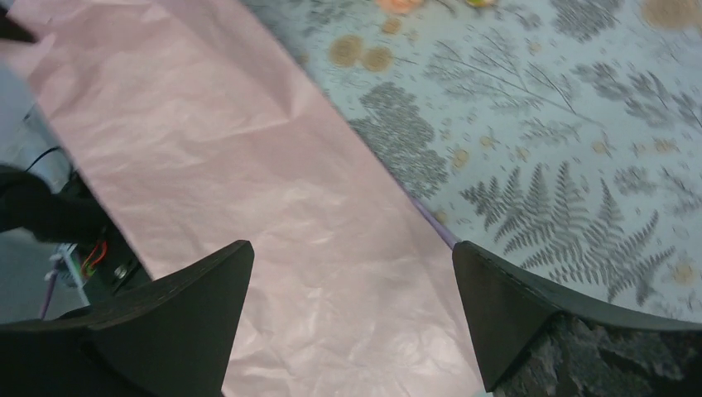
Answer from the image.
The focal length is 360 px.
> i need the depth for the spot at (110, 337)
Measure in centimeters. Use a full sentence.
From the lens, the spot at (110, 337) is about 6.4 centimeters away.
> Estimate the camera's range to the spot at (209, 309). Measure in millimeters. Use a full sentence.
In camera coordinates, the spot at (209, 309) has a depth of 106 millimeters.
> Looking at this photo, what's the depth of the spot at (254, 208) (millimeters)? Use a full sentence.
The spot at (254, 208) sits 397 millimeters from the camera.
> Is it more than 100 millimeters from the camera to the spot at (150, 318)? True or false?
false
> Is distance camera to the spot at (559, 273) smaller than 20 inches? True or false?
true
